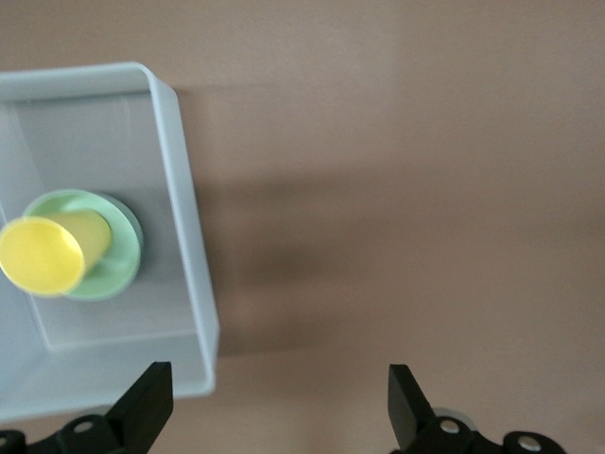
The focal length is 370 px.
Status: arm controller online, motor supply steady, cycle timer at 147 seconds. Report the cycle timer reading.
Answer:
147 seconds
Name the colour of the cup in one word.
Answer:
Yellow
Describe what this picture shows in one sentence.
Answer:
A yellow cup and a round green dish sit in a pale grey bin on a brown surface, with two black gripper fingers at the bottom edge.
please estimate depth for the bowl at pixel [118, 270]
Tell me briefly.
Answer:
Roughly 15.7 inches.
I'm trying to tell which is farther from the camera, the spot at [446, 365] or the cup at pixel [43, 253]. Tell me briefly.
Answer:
The spot at [446, 365], by depth.
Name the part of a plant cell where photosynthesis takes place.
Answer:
The chloroplast
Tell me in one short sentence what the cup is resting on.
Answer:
The cup is resting on a round green dish.
